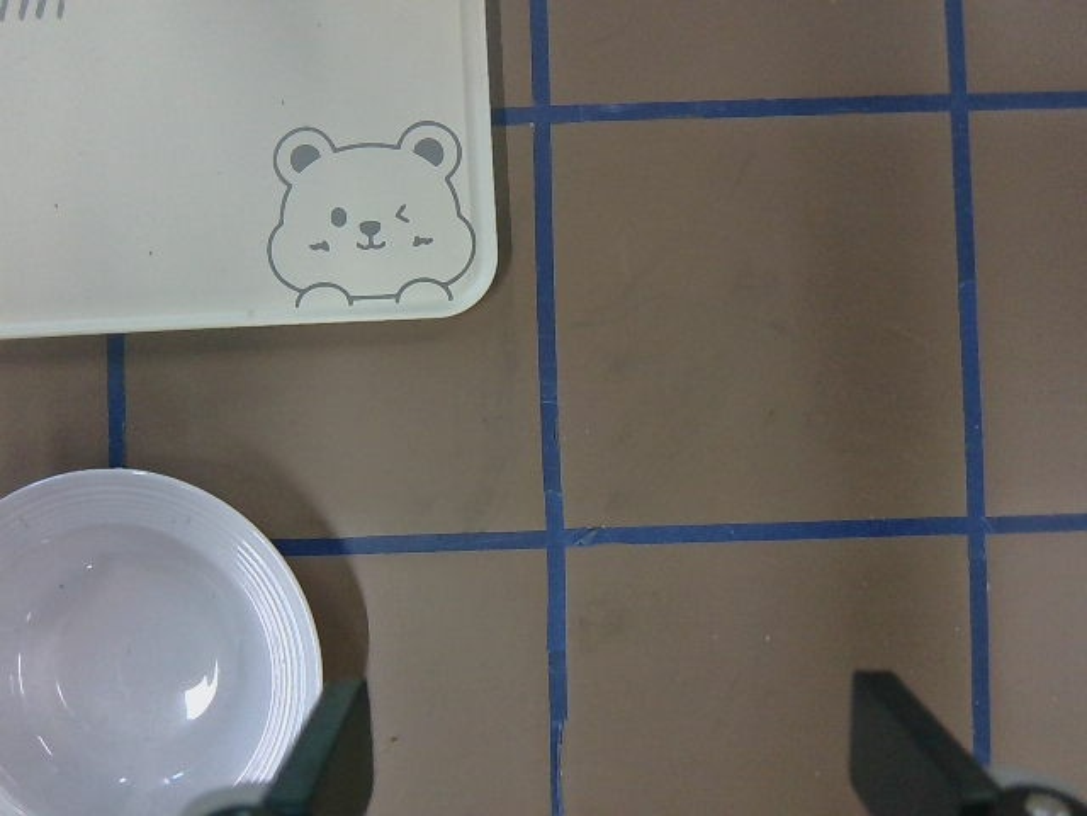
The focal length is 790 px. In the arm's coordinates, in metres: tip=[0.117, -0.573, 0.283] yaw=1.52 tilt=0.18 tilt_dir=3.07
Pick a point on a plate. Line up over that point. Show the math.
Plate: pixel (160, 653)
Going straight down, the gripper lands at: (570, 547)
Offset right in the image ≈ -0.232 m
Offset up in the image ≈ -0.054 m
Image right, in the arm's axes = (cos(yaw), sin(yaw)) = (cos(1.52), sin(1.52)) = (0.051, 0.999)
Image up, in the arm's axes = (-sin(yaw), cos(yaw)) = (-0.999, 0.051)
Move = offset right × image right + offset up × image up = -0.232 × (0.051, 0.999) + (-0.054) × (-0.999, 0.051) = (0.042, -0.235) m
Target = tip + move = (0.117, -0.573) + (0.042, -0.235) = (0.159, -0.808) m
Distance to move = √(0.042² + (-0.235)²) = 0.239 m
Already lined up (within 0.02 m)? 0.239 ≥ 0.02, so no
